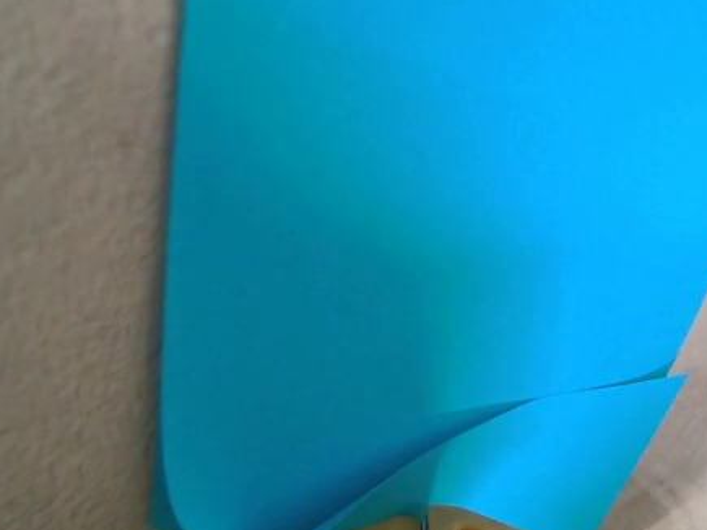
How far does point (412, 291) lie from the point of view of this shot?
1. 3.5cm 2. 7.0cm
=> 2
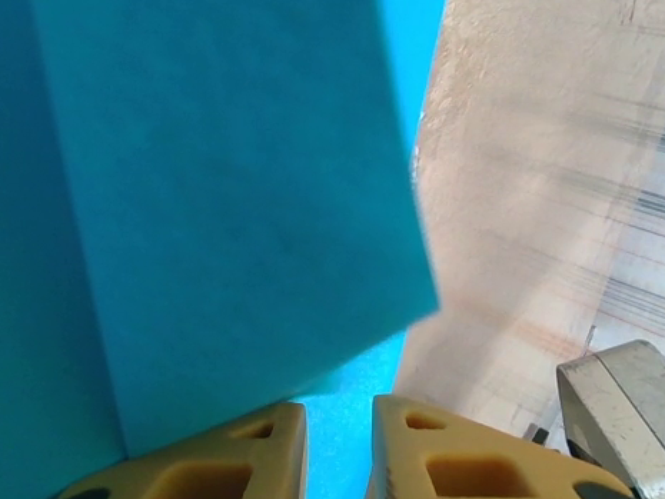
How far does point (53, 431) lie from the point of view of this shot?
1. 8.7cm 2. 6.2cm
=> 2
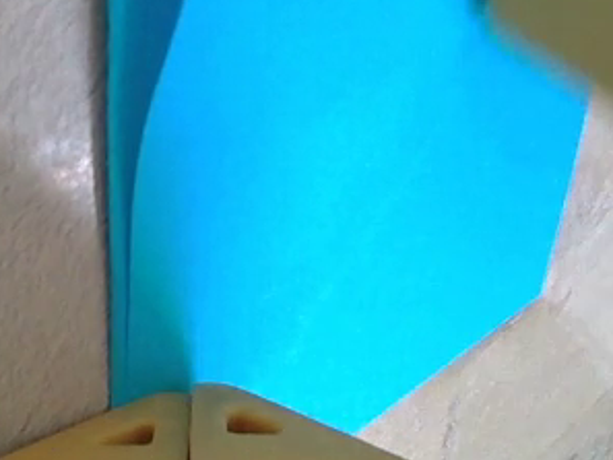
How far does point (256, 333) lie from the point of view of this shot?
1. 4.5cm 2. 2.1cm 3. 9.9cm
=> 3
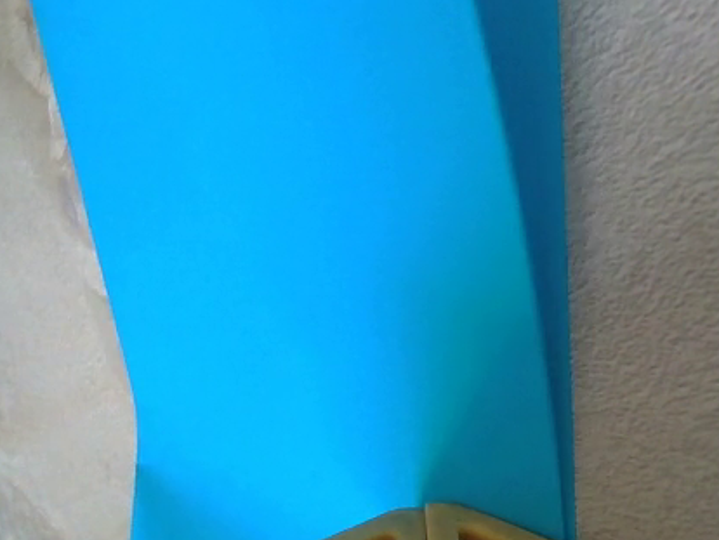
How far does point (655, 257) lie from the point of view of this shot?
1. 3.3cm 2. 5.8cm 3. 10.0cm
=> 2
